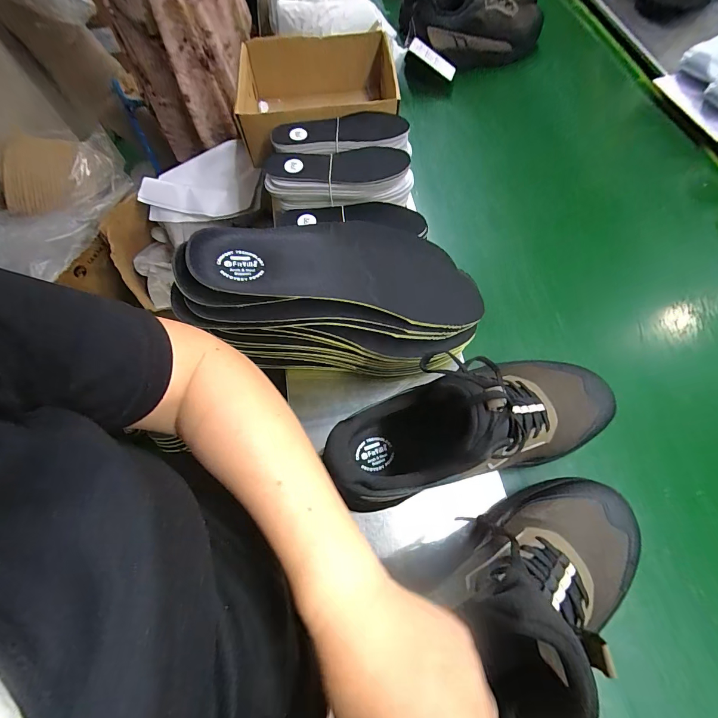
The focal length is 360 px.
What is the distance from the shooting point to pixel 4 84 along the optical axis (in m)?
1.05

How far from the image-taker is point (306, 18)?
586 mm

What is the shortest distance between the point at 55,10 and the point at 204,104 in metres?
0.52

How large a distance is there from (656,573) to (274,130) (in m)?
0.74

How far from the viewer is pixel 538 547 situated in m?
0.31

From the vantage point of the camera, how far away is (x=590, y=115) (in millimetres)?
1051

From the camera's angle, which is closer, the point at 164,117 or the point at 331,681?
the point at 331,681

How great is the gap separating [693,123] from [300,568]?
3.179ft

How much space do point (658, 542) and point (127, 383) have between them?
545mm

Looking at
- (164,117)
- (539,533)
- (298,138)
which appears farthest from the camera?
(164,117)

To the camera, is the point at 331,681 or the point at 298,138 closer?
the point at 331,681

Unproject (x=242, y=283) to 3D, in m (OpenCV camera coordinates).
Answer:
(-0.108, -0.070, 0.324)

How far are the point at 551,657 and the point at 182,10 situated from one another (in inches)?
43.83

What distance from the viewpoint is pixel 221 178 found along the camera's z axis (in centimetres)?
88.7

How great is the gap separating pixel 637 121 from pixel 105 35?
1.70m

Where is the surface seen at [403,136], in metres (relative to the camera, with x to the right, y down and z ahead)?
(0.063, -0.328, 0.519)

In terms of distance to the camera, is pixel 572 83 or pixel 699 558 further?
pixel 572 83

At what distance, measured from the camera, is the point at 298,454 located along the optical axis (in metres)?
0.23

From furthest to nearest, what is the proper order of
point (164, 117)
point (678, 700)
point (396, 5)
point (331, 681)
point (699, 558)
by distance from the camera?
point (164, 117), point (396, 5), point (699, 558), point (678, 700), point (331, 681)

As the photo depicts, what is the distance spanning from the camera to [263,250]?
1.108 ft

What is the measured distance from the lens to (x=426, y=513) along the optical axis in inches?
18.55

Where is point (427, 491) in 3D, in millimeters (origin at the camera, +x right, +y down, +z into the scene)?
(89, 174, 485)

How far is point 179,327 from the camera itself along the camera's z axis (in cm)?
25.1
